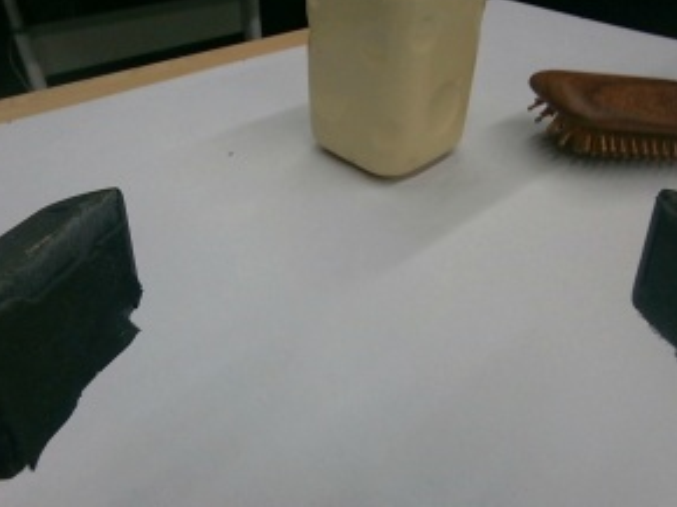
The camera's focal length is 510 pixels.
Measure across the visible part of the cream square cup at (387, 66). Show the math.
Physical size ≈ 9.8 cm
Opposite edges: (309, 66), (475, 66)
Apparent size = 475 - 309 = 166 px
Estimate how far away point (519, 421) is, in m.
0.19
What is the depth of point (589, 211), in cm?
29.5
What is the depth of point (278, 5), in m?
1.85
